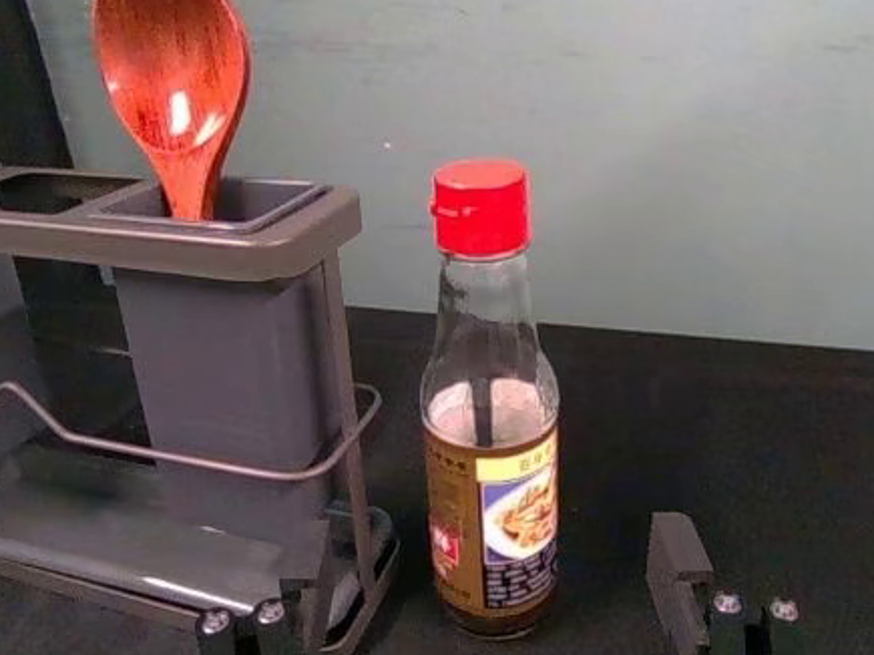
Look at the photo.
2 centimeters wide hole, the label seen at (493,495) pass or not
no
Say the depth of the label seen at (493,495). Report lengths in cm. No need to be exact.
26 centimeters
